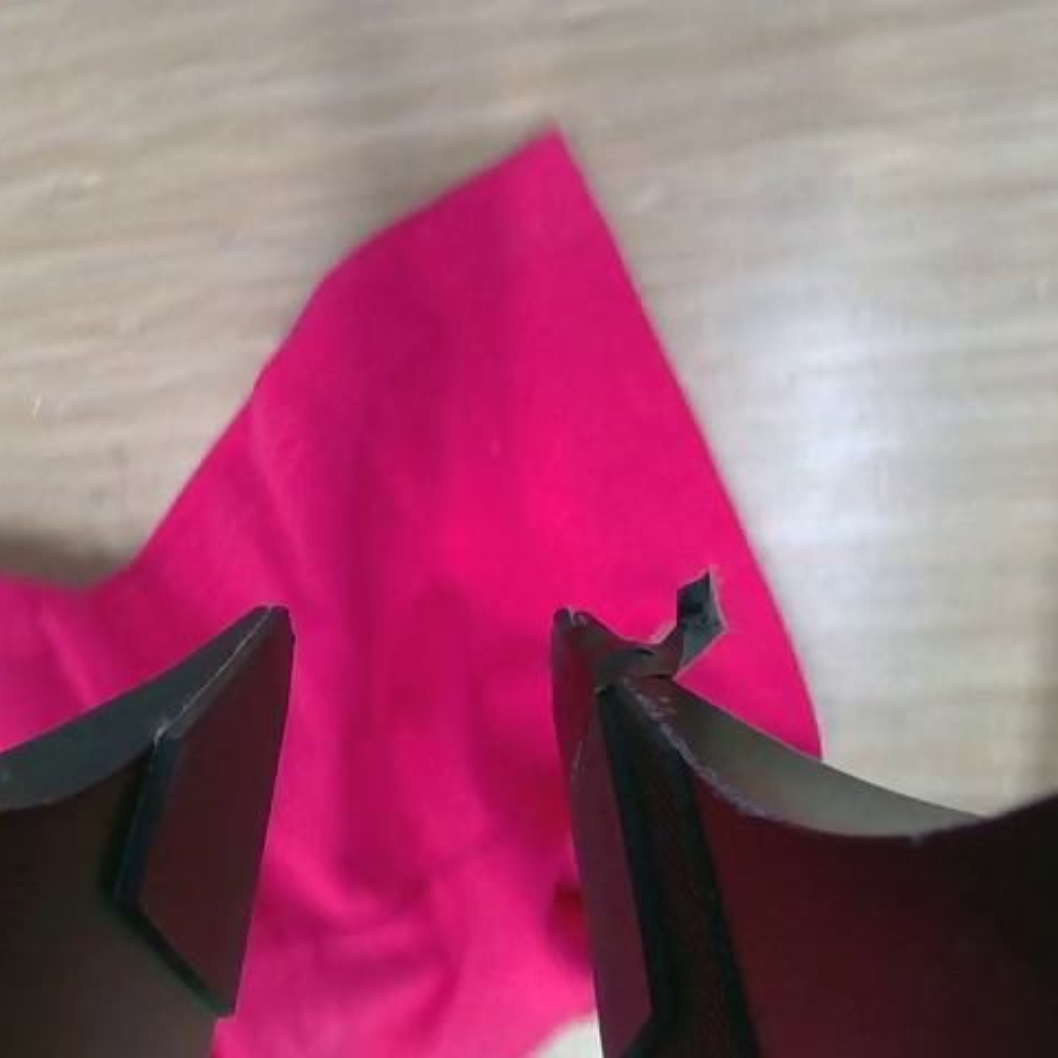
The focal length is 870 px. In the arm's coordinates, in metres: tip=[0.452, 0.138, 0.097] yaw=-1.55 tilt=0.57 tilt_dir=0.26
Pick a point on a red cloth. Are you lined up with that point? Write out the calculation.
Red cloth: at (461, 457)
Going straight down, the gripper lands at: (470, 501)
Gap right in the picture: about -0.003 m
Gap up in the picture: about 0.012 m
Picture right, in the arm's axes = (cos(yaw), sin(yaw)) = (cos(-1.55), sin(-1.55)) = (0.021, -1.000)
Picture up, in the arm's axes = (-sin(yaw), cos(yaw)) = (1.000, 0.021)
Move = gap right * picture right + gap up * picture up = -0.003 * (0.021, -1.000) + 0.012 * (1.000, 0.021) = (0.012, 0.003) m
Goal = tip + move = (0.452, 0.138) + (0.012, 0.003) = (0.464, 0.141) m
Distance to move = sqrt(0.012^2 + 0.003^2) = 0.012 m
Lined up (within 0.02 m)? 0.012 < 0.02, so yes
